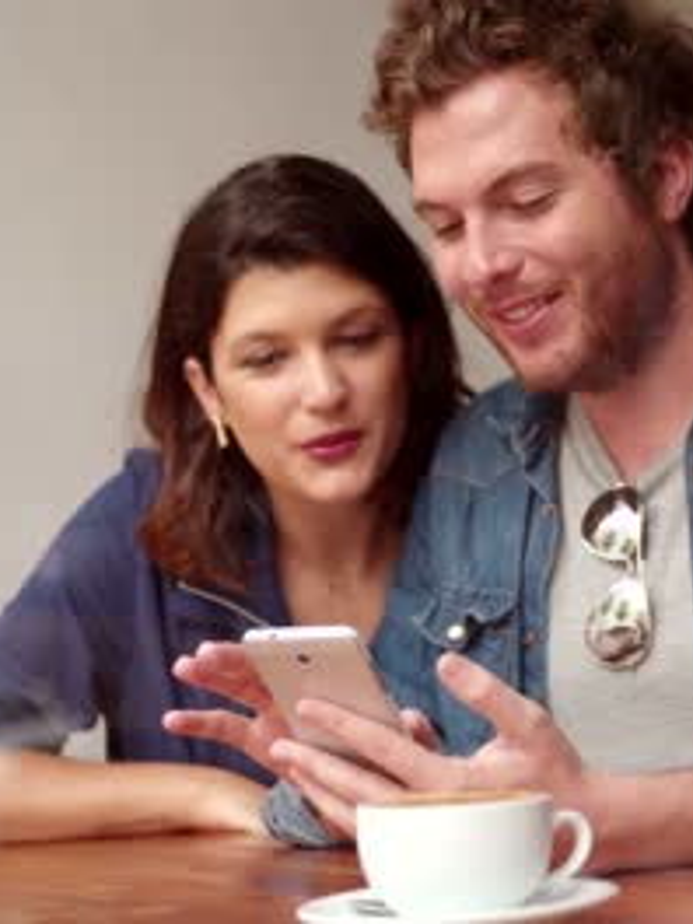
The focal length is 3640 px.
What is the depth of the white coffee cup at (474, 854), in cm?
196.5
